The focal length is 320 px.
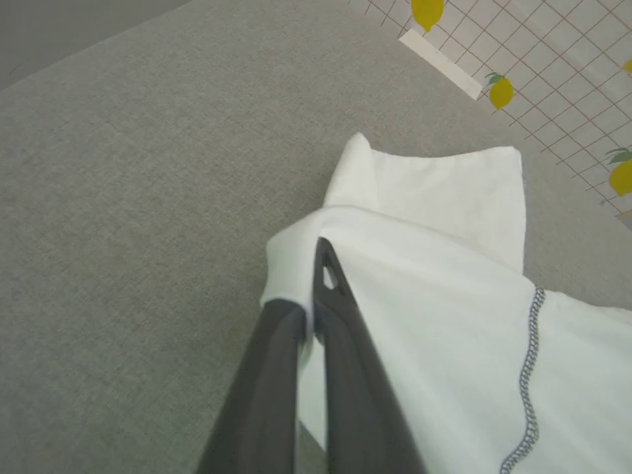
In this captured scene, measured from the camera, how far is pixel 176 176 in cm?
18.8

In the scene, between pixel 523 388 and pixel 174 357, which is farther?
pixel 523 388

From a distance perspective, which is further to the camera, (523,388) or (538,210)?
(538,210)

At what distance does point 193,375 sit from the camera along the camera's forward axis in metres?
0.15

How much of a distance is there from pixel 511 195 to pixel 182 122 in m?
0.25

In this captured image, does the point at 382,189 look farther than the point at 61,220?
Yes

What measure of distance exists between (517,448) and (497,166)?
0.20m

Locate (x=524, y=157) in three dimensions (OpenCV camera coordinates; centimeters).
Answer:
(19.9, -7.7, 31.7)

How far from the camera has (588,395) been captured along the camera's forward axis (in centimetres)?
21.8

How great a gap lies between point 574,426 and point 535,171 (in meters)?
0.22

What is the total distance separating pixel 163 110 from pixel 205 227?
0.09 m

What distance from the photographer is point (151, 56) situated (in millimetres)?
221

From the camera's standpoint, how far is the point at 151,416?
0.461 feet

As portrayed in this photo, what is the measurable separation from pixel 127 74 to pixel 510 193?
11.68 inches

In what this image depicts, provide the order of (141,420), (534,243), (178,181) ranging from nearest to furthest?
(141,420) < (178,181) < (534,243)

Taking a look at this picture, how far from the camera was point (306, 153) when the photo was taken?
227mm

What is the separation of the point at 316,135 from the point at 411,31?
0.69 meters

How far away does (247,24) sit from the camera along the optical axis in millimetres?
272

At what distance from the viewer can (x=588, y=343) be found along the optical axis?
0.23m

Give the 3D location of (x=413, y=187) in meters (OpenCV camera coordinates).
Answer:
(0.069, -0.036, 0.237)

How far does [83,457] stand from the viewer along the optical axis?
0.13 m

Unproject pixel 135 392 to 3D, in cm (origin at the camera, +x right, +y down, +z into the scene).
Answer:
(-8.1, 7.0, 14.1)

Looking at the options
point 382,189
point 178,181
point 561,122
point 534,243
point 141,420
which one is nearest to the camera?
point 141,420
